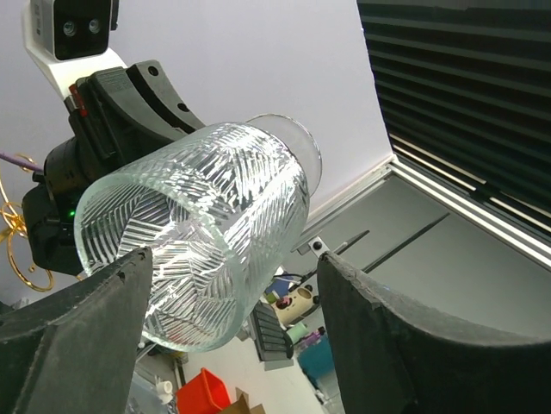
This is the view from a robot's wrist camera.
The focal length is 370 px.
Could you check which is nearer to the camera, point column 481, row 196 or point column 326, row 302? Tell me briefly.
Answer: Point column 326, row 302 is closest.
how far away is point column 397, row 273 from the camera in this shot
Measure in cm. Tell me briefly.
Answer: Roughly 336 cm.
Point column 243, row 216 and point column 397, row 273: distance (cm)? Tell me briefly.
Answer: Best guess: 345 cm.
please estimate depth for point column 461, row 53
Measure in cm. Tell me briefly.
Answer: Roughly 246 cm from the viewpoint.
